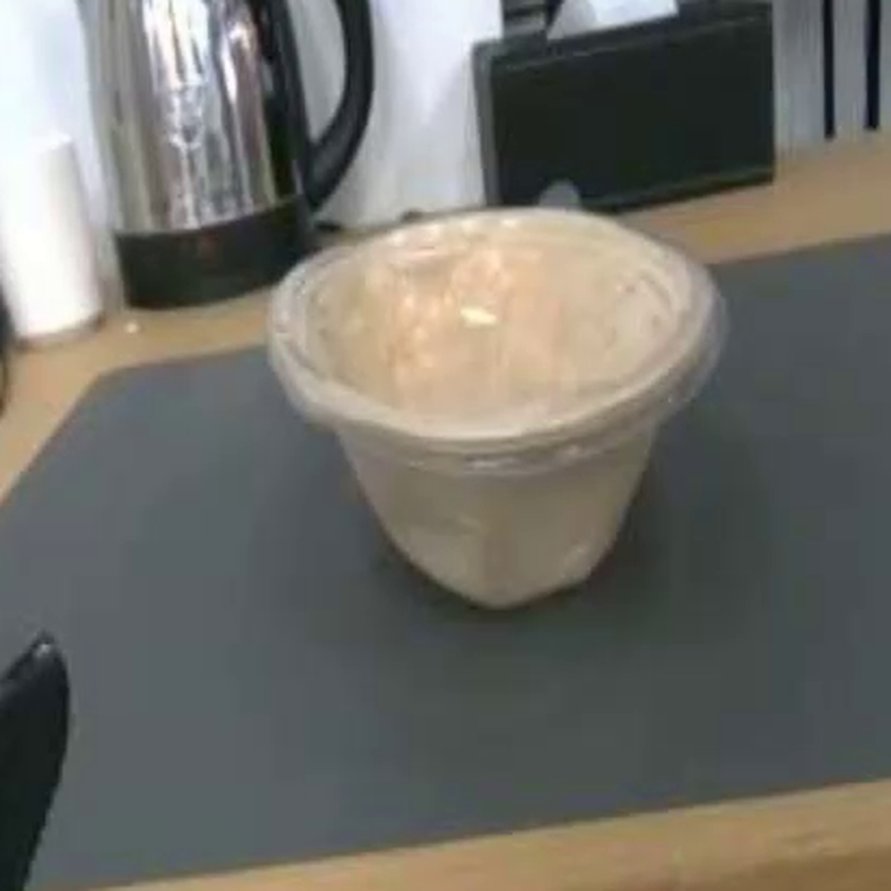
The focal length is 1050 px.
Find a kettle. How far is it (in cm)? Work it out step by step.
Location: (217, 169)
Endpoints: (92, 73), (373, 53)
Size in the image = √((373 - 92)² + (73 - 53)²) = 282 px
Physical size ≈ 19.9 cm
Depth = focal length · physical size / size in the image = 1050 · 19.9 / 282 = 74.1 cm
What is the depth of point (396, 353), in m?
0.42
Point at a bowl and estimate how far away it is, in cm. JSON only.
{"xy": [498, 357], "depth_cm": 41.8}
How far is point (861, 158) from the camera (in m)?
0.77
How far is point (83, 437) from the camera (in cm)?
53.9
